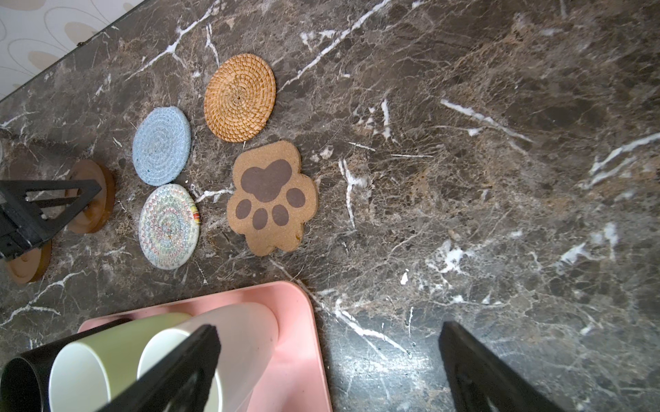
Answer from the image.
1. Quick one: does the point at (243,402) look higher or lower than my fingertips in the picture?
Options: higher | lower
lower
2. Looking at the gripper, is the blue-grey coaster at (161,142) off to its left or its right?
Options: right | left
left
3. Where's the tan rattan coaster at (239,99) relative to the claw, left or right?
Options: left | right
left
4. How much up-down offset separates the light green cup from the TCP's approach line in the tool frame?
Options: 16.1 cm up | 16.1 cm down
16.1 cm down
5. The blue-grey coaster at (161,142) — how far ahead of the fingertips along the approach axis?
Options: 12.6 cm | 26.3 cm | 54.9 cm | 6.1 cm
26.3 cm
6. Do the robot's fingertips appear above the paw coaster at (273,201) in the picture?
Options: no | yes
no
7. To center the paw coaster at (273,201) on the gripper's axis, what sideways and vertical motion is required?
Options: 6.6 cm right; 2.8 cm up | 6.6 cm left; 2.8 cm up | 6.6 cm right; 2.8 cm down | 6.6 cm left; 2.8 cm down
6.6 cm left; 2.8 cm down
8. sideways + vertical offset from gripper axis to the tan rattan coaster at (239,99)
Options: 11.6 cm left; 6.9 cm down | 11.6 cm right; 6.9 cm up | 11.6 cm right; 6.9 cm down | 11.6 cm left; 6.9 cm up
11.6 cm left; 6.9 cm up
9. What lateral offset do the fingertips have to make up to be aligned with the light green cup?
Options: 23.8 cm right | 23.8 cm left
23.8 cm left
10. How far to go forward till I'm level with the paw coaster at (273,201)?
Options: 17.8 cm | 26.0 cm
17.8 cm
